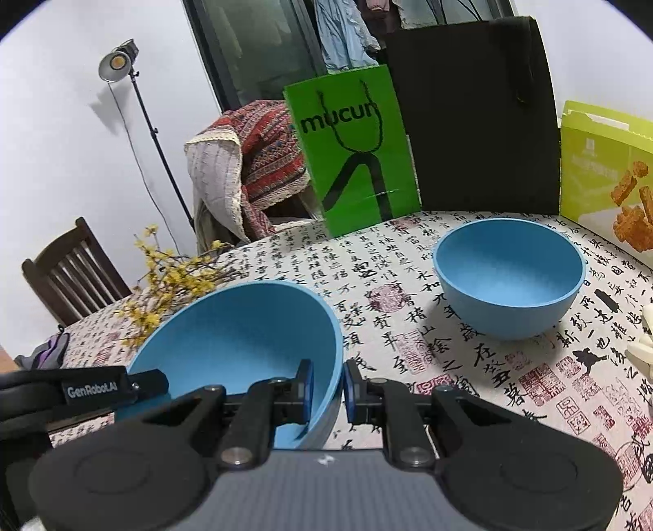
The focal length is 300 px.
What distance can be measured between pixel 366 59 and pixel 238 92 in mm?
1119

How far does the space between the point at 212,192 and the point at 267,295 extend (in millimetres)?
845

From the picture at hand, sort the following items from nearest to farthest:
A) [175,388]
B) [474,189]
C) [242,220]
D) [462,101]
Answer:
1. [175,388]
2. [462,101]
3. [474,189]
4. [242,220]

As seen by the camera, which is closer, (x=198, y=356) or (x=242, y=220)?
(x=198, y=356)

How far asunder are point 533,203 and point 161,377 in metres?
0.54

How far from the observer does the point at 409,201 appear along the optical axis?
0.51m

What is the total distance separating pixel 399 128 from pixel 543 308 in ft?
1.24

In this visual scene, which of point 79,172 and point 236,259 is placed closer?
point 236,259

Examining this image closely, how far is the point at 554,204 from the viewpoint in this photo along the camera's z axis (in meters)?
0.38

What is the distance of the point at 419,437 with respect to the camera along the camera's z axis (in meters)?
0.06

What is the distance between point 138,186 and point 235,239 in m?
0.87

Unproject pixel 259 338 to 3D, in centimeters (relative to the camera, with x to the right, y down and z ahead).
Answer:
(-4.7, 3.0, 20.6)

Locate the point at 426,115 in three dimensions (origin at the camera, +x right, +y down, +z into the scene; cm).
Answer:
(15.7, -28.5, 40.3)

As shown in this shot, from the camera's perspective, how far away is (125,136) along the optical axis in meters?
1.34

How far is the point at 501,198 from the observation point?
0.43 m

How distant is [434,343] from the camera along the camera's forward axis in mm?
278

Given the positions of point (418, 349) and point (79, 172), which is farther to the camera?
point (79, 172)

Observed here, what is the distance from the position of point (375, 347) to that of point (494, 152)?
14.14 inches

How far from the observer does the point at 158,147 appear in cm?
131.2

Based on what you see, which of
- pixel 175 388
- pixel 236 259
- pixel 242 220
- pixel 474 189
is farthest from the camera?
pixel 242 220

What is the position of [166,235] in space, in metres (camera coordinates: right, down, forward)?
(-0.977, -0.358, 1.636)

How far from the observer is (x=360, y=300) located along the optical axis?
365 mm

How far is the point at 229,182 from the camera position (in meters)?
0.84
